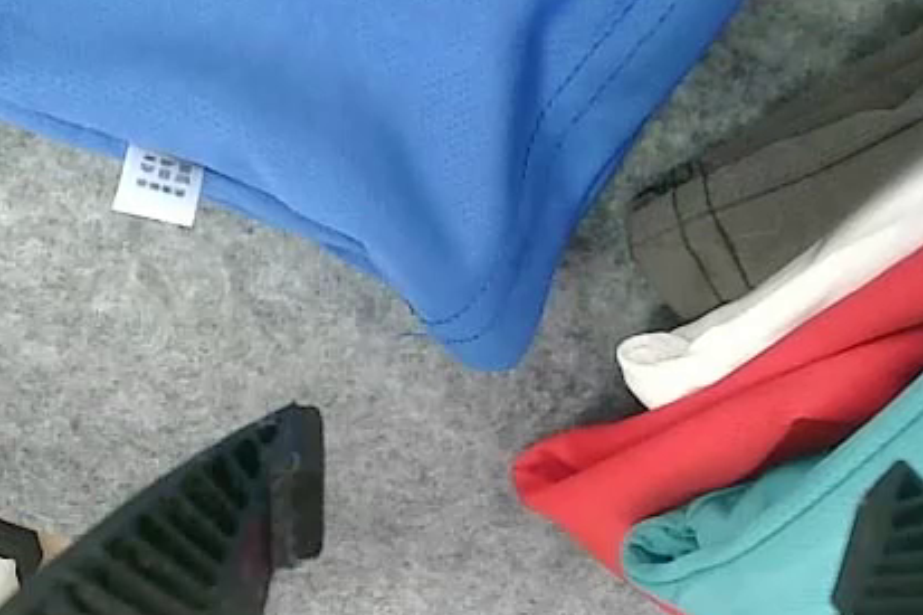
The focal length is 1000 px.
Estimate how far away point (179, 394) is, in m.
0.229
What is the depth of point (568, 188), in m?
0.192
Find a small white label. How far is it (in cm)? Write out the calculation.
Location: (162, 184)
Edge pixels: (122, 178), (197, 198)
Apparent span = √((197 − 122)² + (198 − 178)²) = 78 px
Actual span ≈ 1.4 cm
Depth = focal length × actual span / apparent span = 1000 × 1.4 / 78 = 17.9 cm
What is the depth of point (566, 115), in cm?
18.8
